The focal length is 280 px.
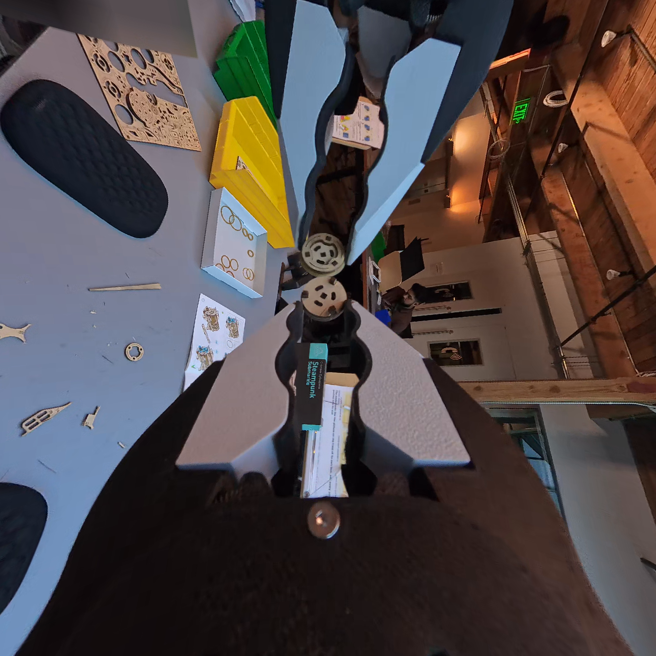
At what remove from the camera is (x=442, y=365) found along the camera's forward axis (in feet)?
15.28

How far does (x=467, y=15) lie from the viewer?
104mm

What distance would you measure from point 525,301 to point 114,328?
5508 millimetres

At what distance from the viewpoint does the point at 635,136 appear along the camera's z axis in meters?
2.96

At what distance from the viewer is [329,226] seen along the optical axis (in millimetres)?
3770

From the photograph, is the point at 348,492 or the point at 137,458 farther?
the point at 348,492

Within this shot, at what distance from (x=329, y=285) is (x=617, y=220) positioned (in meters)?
4.79

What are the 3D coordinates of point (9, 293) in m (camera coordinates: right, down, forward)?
(-0.334, -0.036, 0.289)

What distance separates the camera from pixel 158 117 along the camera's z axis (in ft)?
1.55

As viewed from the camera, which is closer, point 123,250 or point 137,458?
point 137,458

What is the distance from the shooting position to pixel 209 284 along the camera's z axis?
559mm

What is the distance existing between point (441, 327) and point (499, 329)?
2.916ft

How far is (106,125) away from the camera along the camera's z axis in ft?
1.25

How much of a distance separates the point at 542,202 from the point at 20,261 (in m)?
6.38

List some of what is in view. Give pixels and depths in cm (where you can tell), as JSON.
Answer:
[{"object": "small wooden ring", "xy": [134, 352]}, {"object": "cut-out parts sheet", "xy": [142, 96], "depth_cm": 44.5}, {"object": "black kit box", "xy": [310, 383], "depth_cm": 62.3}, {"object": "thin stick", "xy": [124, 288], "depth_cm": 39.8}, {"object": "green bin", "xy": [245, 64], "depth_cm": 61.7}]

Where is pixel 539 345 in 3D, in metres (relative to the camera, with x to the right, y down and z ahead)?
(3.270, 0.267, 4.252)

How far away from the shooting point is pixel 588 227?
12.644ft

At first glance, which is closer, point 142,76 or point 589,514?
point 142,76
